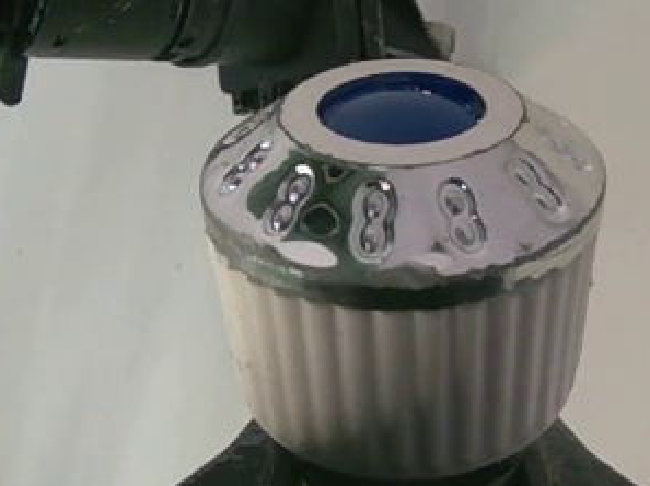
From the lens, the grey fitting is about 8 cm away.
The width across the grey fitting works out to 3 cm.
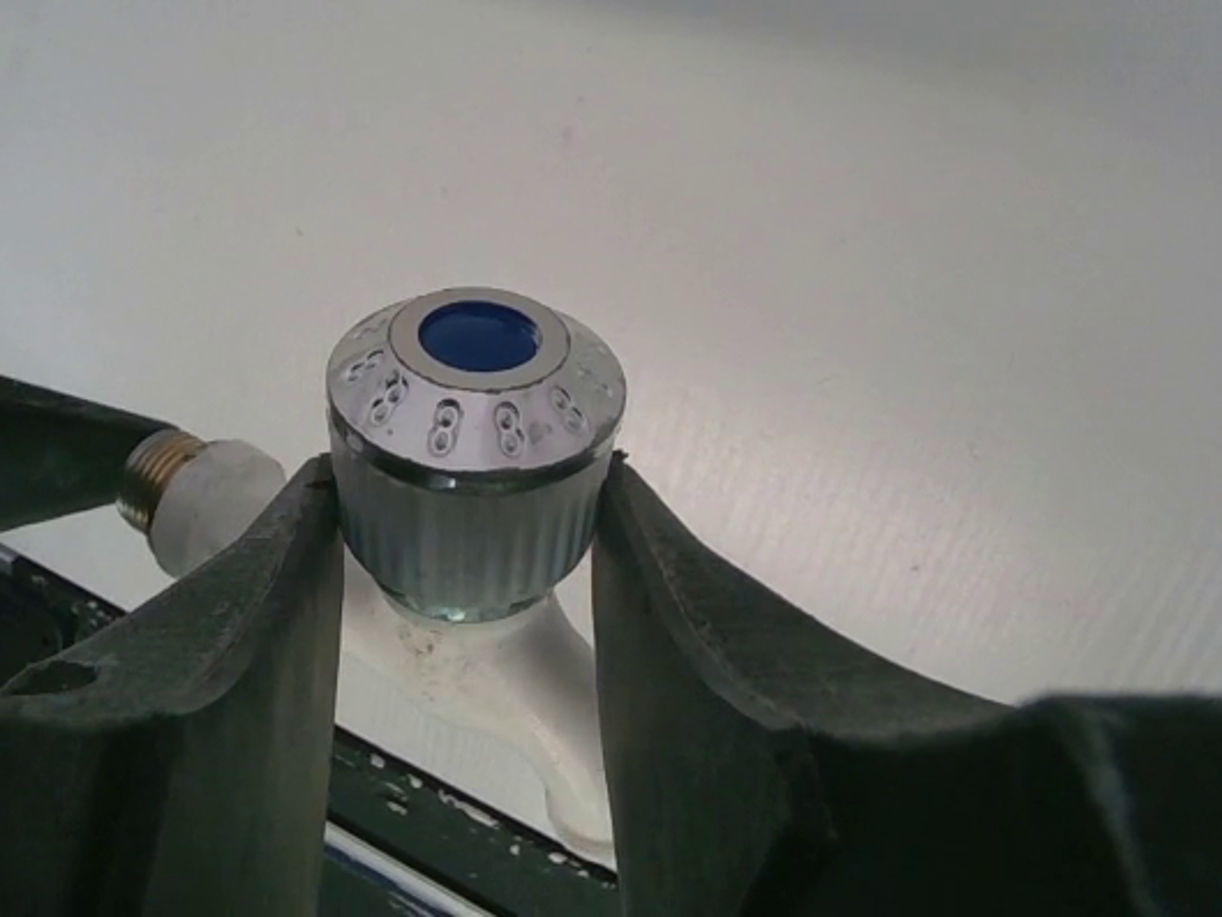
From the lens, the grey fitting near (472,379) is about 12 cm away.
